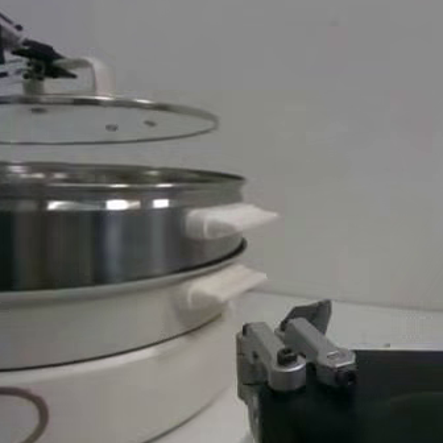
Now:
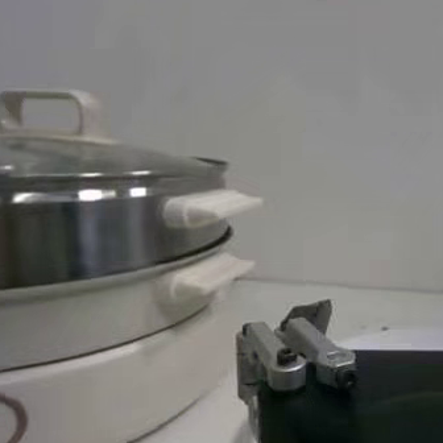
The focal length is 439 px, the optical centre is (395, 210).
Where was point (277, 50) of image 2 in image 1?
[295, 69]
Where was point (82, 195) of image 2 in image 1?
[109, 205]
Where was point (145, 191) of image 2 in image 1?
[168, 203]
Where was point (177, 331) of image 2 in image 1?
[191, 338]
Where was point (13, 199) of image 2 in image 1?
[48, 207]
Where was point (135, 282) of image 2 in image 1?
[154, 289]
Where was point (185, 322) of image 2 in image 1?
[199, 329]
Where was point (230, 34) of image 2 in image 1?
[250, 53]
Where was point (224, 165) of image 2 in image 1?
[242, 180]
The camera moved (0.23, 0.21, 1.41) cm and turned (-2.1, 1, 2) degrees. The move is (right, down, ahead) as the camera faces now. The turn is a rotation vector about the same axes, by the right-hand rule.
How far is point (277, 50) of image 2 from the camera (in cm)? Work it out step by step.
Same point in image 1: (295, 69)
Lens distortion: small
With the camera's turn undone = (295, 69) rotated by (2.1, -1, -2) degrees = (280, 54)
Parallax in y = 54 − 50 = 4 px, too small to triangulate
Estimated depth ≈ 67.0 cm
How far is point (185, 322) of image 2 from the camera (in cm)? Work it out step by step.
Same point in image 1: (199, 329)
Lens distortion: small
With the camera's turn undone = (199, 329) rotated by (2.1, -1, -2) degrees = (196, 320)
Parallax in x = 196 − 185 = 11 px
Pixels from centre = 196 − 395 = -199 px
Depth = (focal length × move right − pixels from centre × move ahead) / parallax = (439 × 0.23 − (-199) × 1.41) / 11 = (100.97 − (-280.59)) / 11 = 381.56 / 11 = 34.7 cm
